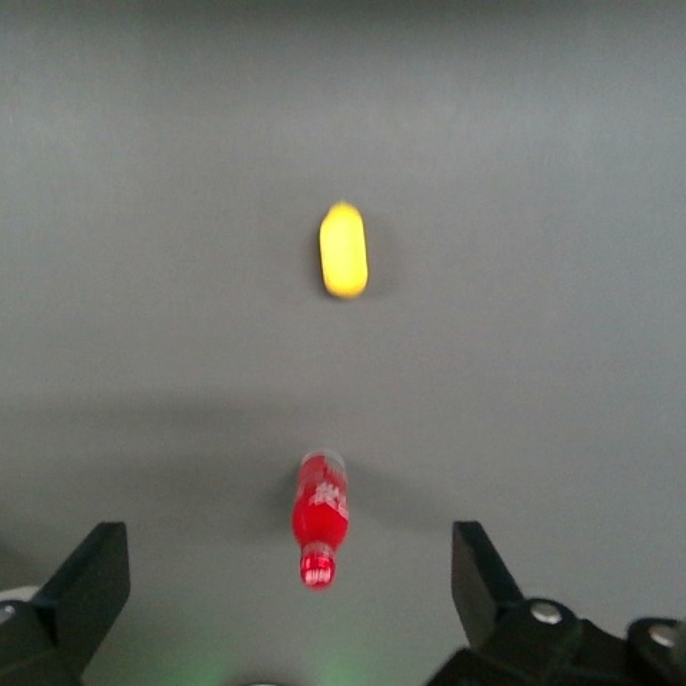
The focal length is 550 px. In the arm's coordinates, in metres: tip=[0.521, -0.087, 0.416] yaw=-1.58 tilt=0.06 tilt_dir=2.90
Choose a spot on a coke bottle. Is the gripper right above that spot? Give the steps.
Coke bottle: pixel (319, 513)
Spot straight below the gripper: (315, 319)
Error right in the picture ≈ 0.001 m
Error up in the picture ≈ -0.153 m
Picture right, in the arm's axes = (cos(yaw), sin(yaw)) = (cos(-1.58), sin(-1.58)) = (-0.009, -1.000)
Picture up, in the arm's axes = (-sin(yaw), cos(yaw)) = (1.000, -0.009)
Move = error right · picture right + error up · picture up = 0.001 · (-0.009, -1.000) + (-0.153) · (1.000, -0.009) = (-0.153, 0.000) m
Target = tip + move = (0.521, -0.087) + (-0.153, 0.000) = (0.368, -0.087) m
Length of the move = √((-0.153)² + 0.000²) = 0.153 m
Lined up (within 0.02 m)? 0.153 ≥ 0.02, so no
